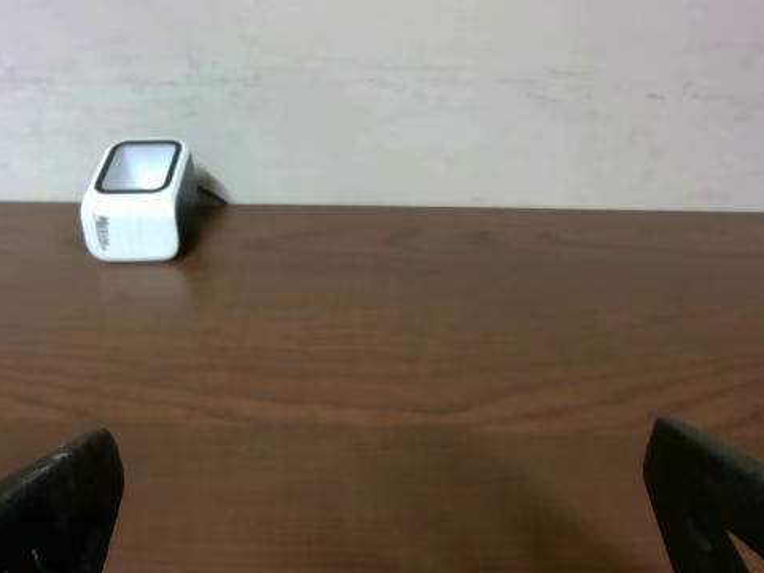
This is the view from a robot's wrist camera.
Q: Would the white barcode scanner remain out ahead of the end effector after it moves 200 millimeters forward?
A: yes
